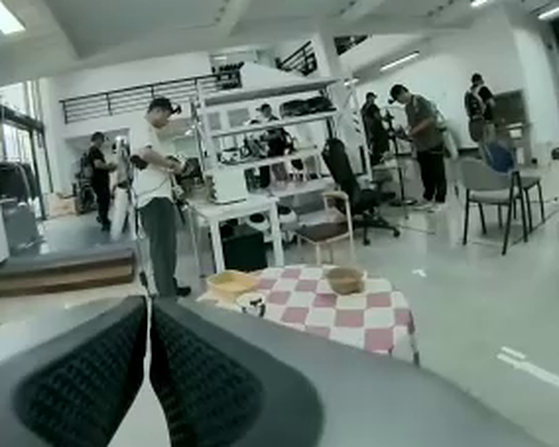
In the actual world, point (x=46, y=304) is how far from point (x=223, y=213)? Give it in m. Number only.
2.01
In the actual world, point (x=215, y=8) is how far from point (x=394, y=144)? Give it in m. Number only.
3.07
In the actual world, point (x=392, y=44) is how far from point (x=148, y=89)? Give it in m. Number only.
4.09
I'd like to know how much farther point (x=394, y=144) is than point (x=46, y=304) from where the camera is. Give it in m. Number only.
2.04
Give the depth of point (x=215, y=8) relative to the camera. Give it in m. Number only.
2.90
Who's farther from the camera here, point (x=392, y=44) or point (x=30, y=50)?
point (x=392, y=44)
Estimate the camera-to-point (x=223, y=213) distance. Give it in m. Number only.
2.24
